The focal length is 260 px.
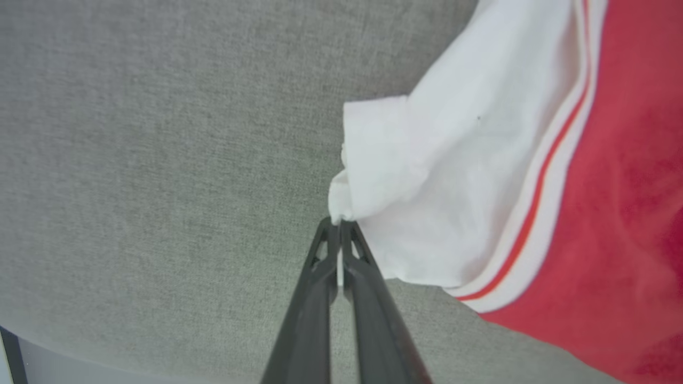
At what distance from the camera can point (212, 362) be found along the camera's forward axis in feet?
0.479

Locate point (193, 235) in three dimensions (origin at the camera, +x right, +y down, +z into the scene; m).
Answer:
(-0.069, 0.024, 0.122)

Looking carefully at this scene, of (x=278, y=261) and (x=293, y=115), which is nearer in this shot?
(x=293, y=115)

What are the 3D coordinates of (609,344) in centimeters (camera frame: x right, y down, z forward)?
(14.6, 8.7, 13.1)

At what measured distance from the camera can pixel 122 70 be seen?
0.098m

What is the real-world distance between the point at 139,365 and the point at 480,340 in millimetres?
198

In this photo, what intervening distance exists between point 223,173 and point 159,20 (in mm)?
61

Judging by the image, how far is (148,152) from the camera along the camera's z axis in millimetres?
110

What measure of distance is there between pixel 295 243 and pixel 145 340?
0.108 meters

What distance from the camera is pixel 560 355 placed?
150mm

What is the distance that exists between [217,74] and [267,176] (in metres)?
0.043

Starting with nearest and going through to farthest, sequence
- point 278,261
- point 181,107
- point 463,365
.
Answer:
1. point 181,107
2. point 278,261
3. point 463,365

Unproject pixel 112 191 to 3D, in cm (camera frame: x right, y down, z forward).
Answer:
(-10.4, 0.3, 11.6)

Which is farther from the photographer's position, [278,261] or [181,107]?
[278,261]

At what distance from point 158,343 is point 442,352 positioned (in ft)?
0.519

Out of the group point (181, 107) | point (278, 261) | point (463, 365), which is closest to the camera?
point (181, 107)

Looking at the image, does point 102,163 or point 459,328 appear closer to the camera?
point 102,163

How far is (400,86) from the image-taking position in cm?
9.9

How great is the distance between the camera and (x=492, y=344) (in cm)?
14.6

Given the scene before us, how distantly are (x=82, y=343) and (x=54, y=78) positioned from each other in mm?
147

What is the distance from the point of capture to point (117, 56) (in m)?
0.097

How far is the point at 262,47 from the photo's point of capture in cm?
9.4

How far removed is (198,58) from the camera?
0.314ft
